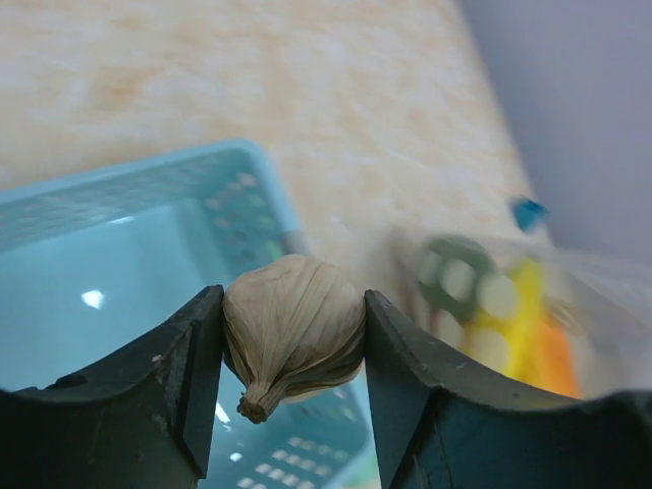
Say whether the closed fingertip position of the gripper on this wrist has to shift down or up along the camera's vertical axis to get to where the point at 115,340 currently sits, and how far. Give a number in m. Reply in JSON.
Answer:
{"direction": "down", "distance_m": 0.042}

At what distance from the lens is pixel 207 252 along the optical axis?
320mm

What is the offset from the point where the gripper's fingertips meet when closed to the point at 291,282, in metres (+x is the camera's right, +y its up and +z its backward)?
(0.002, 0.008, 0.019)

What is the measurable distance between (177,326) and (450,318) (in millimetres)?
292

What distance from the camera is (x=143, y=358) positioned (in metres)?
0.085

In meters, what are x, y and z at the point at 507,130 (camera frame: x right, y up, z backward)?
(0.263, 0.165, -0.659)

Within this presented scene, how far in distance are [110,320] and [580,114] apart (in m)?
0.651

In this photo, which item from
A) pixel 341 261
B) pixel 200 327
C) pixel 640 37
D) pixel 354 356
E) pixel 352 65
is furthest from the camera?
pixel 640 37

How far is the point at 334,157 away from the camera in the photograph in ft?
1.399

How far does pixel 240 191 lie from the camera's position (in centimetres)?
28.2

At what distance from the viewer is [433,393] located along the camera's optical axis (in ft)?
0.230

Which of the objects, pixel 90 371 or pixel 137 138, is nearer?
pixel 90 371

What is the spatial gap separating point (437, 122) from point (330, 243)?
25.0 cm

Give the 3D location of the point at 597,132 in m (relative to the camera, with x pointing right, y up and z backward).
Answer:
(0.369, 0.152, -0.626)

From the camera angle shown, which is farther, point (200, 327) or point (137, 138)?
point (137, 138)

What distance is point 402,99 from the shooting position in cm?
51.6

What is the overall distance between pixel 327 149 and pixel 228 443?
26.9 cm

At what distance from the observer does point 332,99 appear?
443mm

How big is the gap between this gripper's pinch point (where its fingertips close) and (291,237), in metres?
0.125

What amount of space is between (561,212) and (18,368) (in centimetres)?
69.6

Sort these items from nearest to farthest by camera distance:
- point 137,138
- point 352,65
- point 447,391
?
1. point 447,391
2. point 137,138
3. point 352,65

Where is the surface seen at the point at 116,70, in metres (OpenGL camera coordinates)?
(-0.152, 0.127, -0.308)

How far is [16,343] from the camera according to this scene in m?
0.234

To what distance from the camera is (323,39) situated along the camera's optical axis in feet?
1.494

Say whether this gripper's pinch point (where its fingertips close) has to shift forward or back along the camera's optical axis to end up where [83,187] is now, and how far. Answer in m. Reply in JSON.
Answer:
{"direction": "forward", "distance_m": 0.058}
